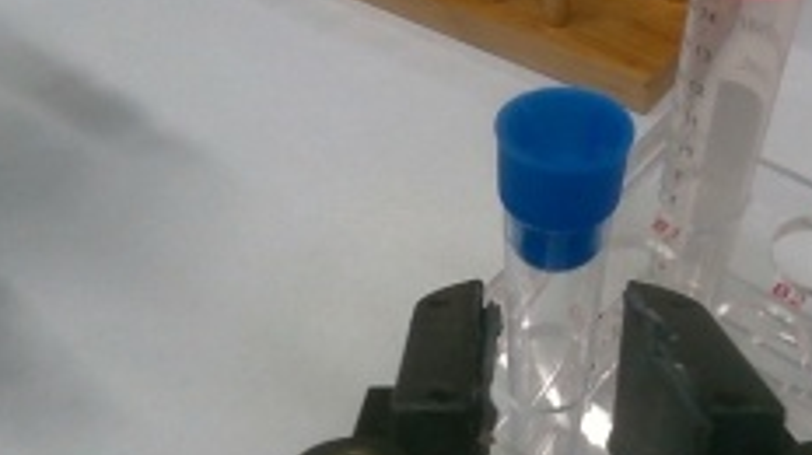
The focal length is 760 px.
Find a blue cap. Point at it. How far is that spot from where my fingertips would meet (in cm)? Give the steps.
Where the fingertips would meet: at (538, 351), depth ≈ 11.2 cm
Blue cap: at (565, 127), depth ≈ 7.5 cm
Forward = object depth - fingertip depth = 7.5 - 11.2 = -3.7 cm
Right of the fingertips ≈ 0.0 cm
Down from the fingertips ≈ -2.4 cm
Straight-line distance = √(forward² + right² + down²) = √((-3.7)² + 0.0² + (-2.4)²) = 4.4 cm
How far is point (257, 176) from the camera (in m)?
0.26
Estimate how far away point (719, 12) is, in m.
0.11
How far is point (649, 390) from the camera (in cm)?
8.6
